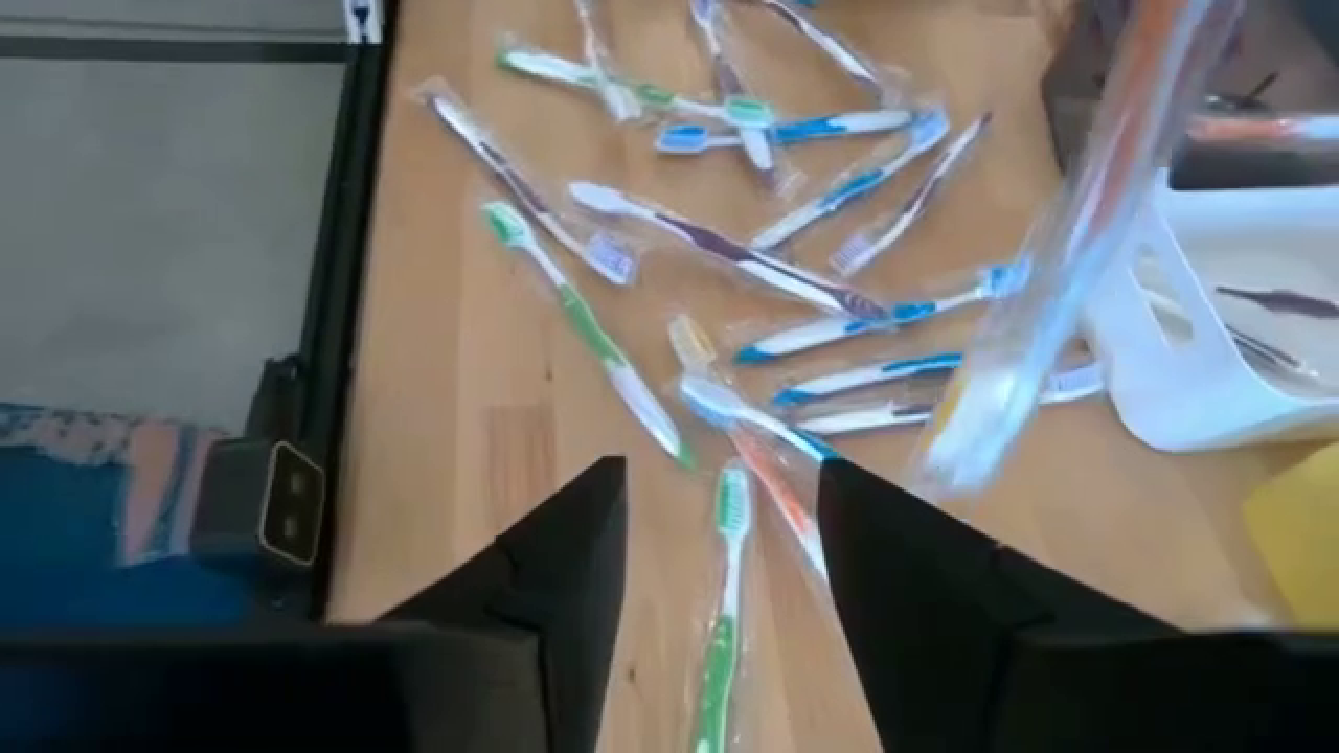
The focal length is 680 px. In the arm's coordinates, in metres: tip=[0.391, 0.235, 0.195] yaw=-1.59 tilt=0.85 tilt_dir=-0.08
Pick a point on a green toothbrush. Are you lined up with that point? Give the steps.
Green toothbrush: pixel (722, 653)
Spot straight below the gripper: (660, 640)
Gap right in the picture ≈ 0.027 m
Gap up in the picture ≈ -0.005 m
Picture right, in the arm's axes = (cos(yaw), sin(yaw)) = (cos(-1.59), sin(-1.59)) = (-0.019, -1.000)
Picture up, in the arm's axes = (-sin(yaw), cos(yaw)) = (1.000, -0.019)
Move = gap right · picture right + gap up · picture up = 0.027 · (-0.019, -1.000) + (-0.005) · (1.000, -0.019) = (-0.006, -0.027) m
Target = tip + move = (0.391, 0.235) + (-0.006, -0.027) = (0.385, 0.208) m
Length of the move = √((-0.006)² + (-0.027)²) = 0.028 m
Lined up (within 0.02 m)? 0.028 ≥ 0.02, so no
